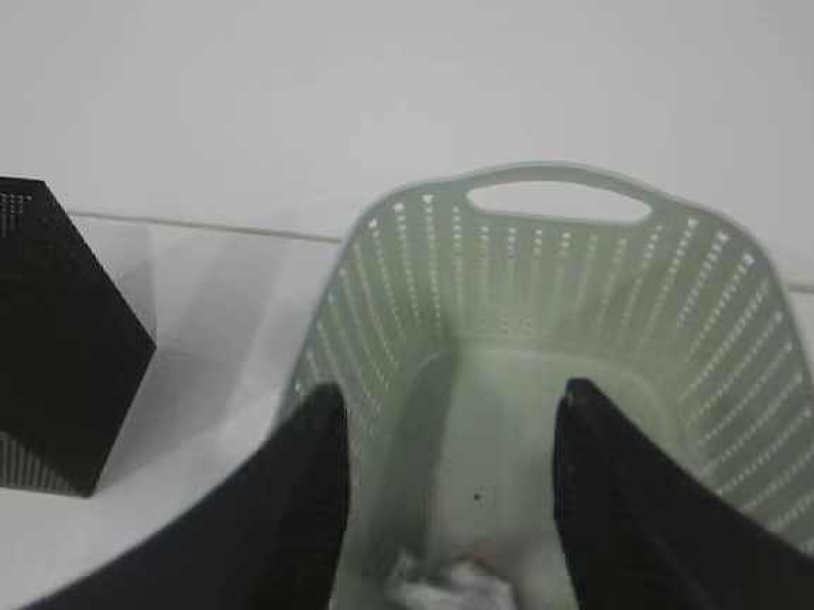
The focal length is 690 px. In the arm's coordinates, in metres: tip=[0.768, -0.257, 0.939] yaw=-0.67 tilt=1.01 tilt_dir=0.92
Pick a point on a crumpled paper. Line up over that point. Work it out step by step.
Crumpled paper: at (452, 596)
Where the gripper would land: (453, 564)
Gap right in the image ≈ -0.001 m
Gap up in the image ≈ -0.011 m
Image right, in the arm's axes = (cos(yaw), sin(yaw)) = (cos(-0.67), sin(-0.67)) = (0.784, -0.621)
Image up, in the arm's axes = (-sin(yaw), cos(yaw)) = (0.621, 0.784)
Move = gap right × image right + gap up × image up = -0.001 × (0.784, -0.621) + (-0.011) × (0.621, 0.784) = (-0.008, -0.008) m
Target = tip + move = (0.768, -0.257) + (-0.008, -0.008) = (0.760, -0.265) m
Length of the move = √((-0.008)² + (-0.008)²) = 0.011 m
Lined up to begin with (within 0.02 m)? 0.011 < 0.02, so yes
